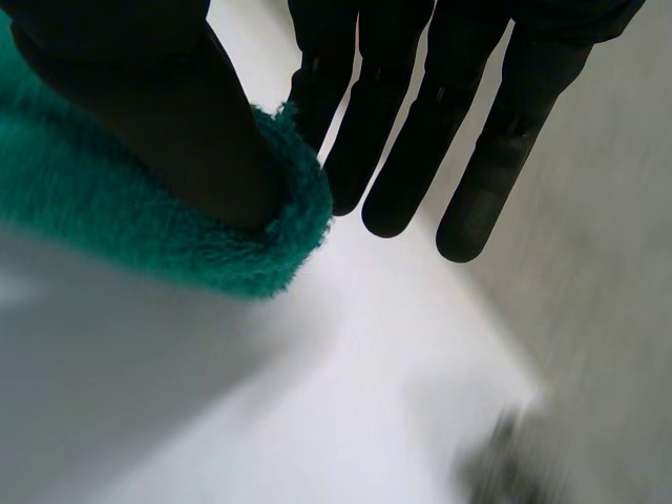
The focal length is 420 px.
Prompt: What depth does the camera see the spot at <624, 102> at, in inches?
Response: 20.4

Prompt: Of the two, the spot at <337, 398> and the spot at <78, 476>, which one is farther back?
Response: spot at <337, 398>

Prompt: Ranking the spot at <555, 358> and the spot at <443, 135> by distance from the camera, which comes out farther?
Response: spot at <555, 358>

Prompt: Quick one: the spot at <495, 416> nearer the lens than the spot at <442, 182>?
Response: Yes.

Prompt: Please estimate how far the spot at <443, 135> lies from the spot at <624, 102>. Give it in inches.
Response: 20.8

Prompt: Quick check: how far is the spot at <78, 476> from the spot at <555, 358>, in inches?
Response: 24.9

